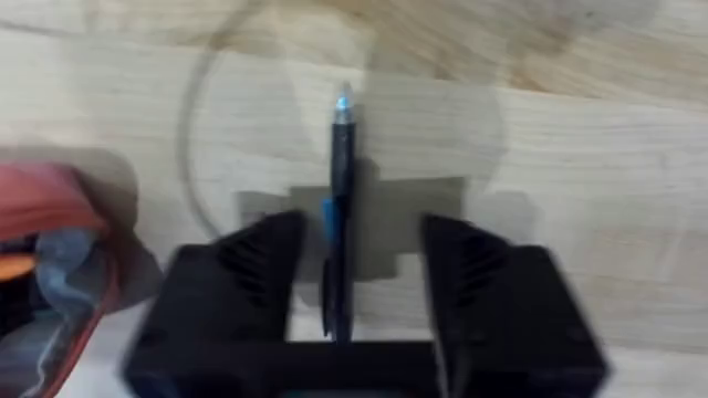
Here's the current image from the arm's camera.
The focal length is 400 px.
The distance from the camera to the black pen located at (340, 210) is 200 mm.
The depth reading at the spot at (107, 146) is 195 mm.
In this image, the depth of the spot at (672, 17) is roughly 174 mm.
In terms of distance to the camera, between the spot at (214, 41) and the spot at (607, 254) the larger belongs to the spot at (607, 254).
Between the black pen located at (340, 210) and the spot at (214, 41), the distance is 96 mm.
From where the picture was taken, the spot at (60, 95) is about 186 mm away.
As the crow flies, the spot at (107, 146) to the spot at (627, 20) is 243 mm.
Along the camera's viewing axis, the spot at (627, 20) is 174 mm out.
